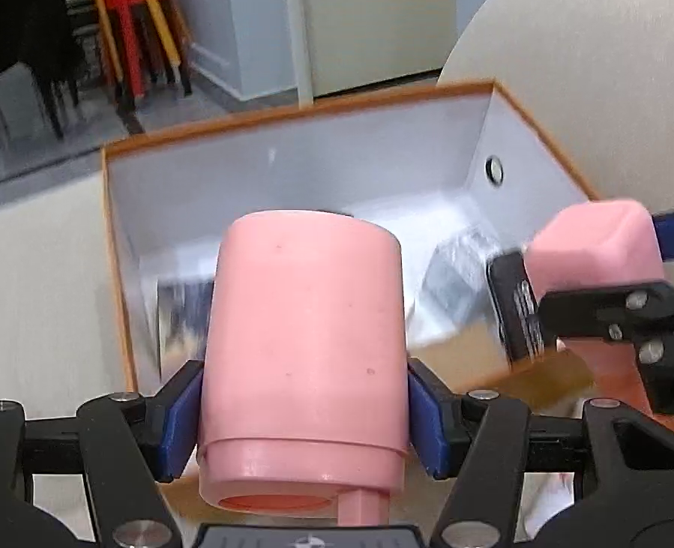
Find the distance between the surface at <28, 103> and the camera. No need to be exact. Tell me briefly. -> The depth is 2328 mm.
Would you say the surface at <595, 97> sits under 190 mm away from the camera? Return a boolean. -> false
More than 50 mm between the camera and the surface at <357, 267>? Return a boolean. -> true
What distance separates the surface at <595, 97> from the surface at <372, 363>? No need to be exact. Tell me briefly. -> Estimated: 439 mm.
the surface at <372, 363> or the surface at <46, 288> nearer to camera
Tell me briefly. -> The surface at <372, 363> is closer to the camera.
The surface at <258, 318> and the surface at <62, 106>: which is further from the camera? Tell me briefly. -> My answer is the surface at <62, 106>.
